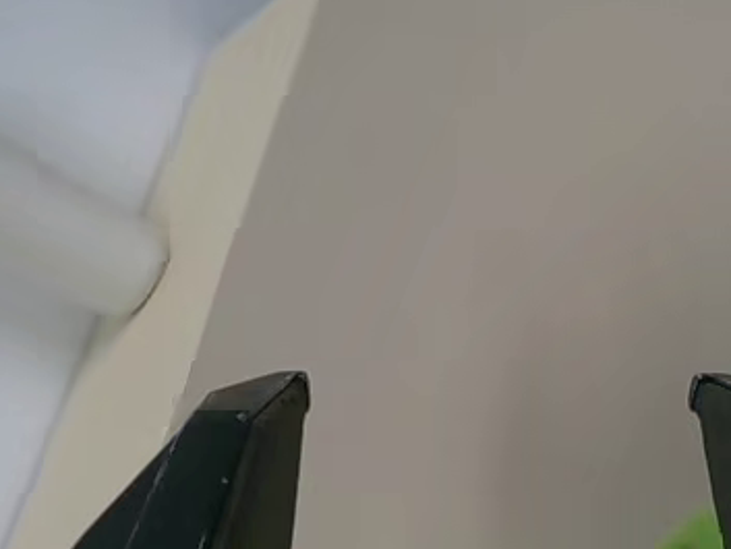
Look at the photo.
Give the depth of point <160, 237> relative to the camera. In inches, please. That's 24.6 in.
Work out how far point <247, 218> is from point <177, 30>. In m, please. It comes to 0.352 m.
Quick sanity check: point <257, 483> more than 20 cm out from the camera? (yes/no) no
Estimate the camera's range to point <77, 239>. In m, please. 0.563 m.
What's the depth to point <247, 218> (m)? That's 0.528 m.
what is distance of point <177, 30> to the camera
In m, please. I'd estimate 0.803 m.
